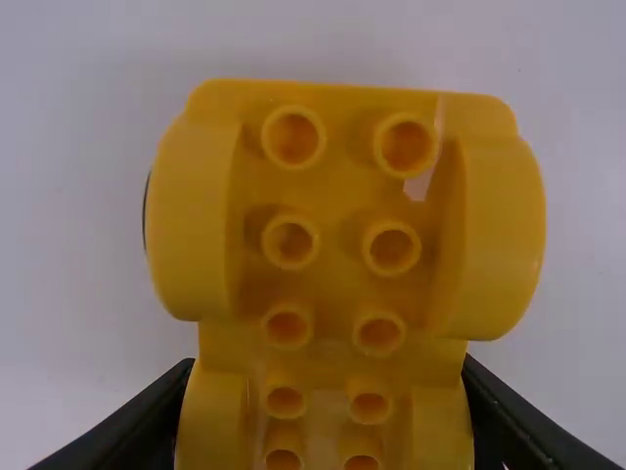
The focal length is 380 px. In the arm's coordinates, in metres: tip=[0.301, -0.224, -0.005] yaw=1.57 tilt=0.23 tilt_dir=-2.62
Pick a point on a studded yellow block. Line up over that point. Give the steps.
Studded yellow block: at (337, 245)
Going straight down, the gripper lands at: (323, 377)
Error right in the image ≈ 0.005 m
Error up in the image ≈ 0.040 m
Image right, in the arm's axes = (cos(yaw), sin(yaw)) = (cos(1.57), sin(1.57)) = (0.001, 1.000)
Image up, in the arm's axes = (-sin(yaw), cos(yaw)) = (-1.000, 0.001)
Move = error right · image right + error up · image up = 0.005 · (0.001, 1.000) + 0.040 · (-1.000, 0.001) = (-0.040, 0.005) m
Target = tip + move = (0.301, -0.224) + (-0.040, 0.005) = (0.261, -0.219) m
Length of the move = √((-0.040)² + 0.005²) = 0.040 m
Lined up to begin with (within 0.02 m)? 0.040 ≥ 0.02, so no
